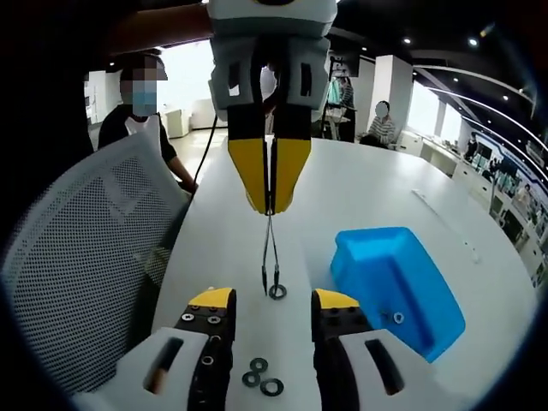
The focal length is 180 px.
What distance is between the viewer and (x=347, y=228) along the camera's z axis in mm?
277

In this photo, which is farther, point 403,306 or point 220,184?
point 220,184

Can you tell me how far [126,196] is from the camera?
18.2 centimetres

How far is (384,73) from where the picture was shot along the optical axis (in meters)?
2.690

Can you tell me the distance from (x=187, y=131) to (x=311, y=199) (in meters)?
4.527

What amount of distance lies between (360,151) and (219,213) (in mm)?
660

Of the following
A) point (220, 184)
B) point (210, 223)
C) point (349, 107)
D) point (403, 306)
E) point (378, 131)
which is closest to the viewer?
point (403, 306)

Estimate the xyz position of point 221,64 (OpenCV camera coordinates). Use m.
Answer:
(-0.035, -0.094, 0.085)

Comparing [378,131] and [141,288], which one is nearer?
[141,288]

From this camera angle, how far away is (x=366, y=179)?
0.445m

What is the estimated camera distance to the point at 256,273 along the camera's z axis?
0.201 metres

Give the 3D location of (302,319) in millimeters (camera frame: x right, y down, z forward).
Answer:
(28, 110, 156)

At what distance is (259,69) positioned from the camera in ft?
0.306

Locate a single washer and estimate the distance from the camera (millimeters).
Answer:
(277,292), 182 millimeters

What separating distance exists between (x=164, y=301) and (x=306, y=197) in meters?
0.291

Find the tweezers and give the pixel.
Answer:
(265, 276)

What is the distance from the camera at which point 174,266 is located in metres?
0.194

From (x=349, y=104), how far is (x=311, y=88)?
2207 millimetres

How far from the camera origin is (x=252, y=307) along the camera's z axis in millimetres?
165
